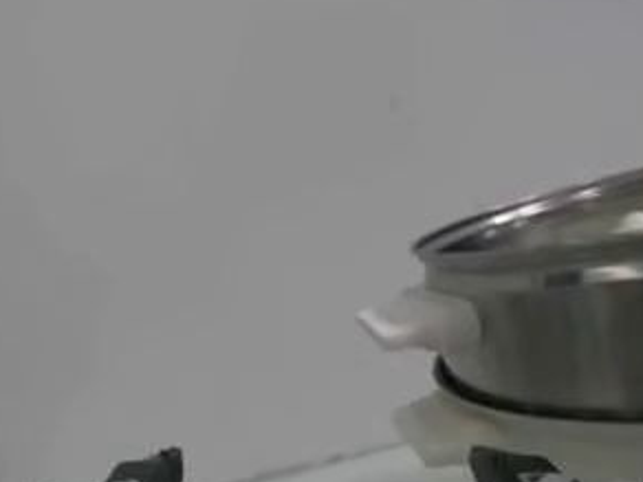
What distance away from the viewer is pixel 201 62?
660mm

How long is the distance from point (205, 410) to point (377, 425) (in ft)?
0.558

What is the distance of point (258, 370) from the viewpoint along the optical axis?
0.693 m

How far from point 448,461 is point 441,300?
0.075 meters

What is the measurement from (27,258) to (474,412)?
47.7cm

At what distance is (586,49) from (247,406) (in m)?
0.465

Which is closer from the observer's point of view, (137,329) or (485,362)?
(485,362)

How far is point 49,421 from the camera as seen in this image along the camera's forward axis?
2.211 ft

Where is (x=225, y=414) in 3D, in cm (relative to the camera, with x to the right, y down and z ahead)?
(-9.4, 16.9, 69.3)

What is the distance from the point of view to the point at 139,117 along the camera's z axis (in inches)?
25.92

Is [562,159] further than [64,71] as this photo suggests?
Yes

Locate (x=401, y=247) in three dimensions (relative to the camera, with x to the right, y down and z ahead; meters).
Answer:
(0.076, 0.007, 0.697)

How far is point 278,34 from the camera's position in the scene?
66.6 cm

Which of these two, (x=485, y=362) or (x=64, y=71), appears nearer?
(x=485, y=362)

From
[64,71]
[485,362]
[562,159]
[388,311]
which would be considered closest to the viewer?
[485,362]

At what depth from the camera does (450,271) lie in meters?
0.331

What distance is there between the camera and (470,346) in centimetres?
32.9

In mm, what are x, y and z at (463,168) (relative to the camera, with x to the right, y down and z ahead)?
(133, -67, 695)

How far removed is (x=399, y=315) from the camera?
0.345 meters

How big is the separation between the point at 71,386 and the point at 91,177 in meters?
0.199

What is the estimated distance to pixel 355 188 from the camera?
687mm

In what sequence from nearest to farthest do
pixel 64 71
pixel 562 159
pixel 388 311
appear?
pixel 388 311 → pixel 64 71 → pixel 562 159

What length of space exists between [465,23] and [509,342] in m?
0.451
